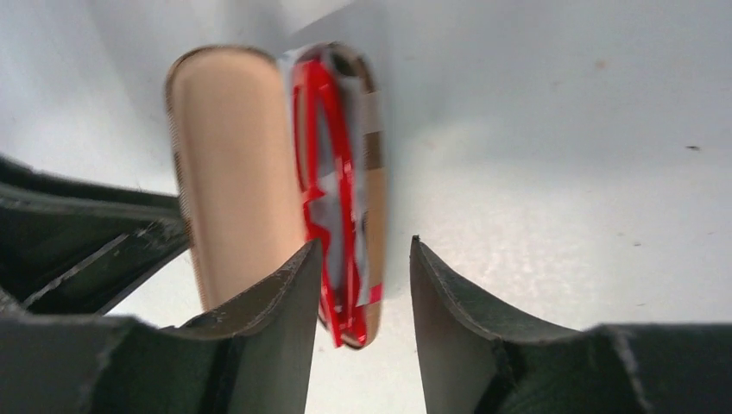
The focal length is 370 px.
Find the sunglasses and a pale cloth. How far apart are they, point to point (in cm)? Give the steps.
Sunglasses: pixel (324, 172), depth ≈ 17.1 cm
Pale cloth: pixel (335, 197), depth ≈ 17.4 cm
Gap across the image ≈ 1.2 cm
Depth gap = 17.4 − 17.1 = 0.3 cm
Total distance = √(gap across the image² + depth gap²) = √(1.2² + 0.3²) = 1.2 cm
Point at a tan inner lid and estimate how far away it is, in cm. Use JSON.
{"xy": [229, 164], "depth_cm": 19.2}
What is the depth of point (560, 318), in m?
0.181
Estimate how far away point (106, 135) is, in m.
0.297
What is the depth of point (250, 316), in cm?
7.6
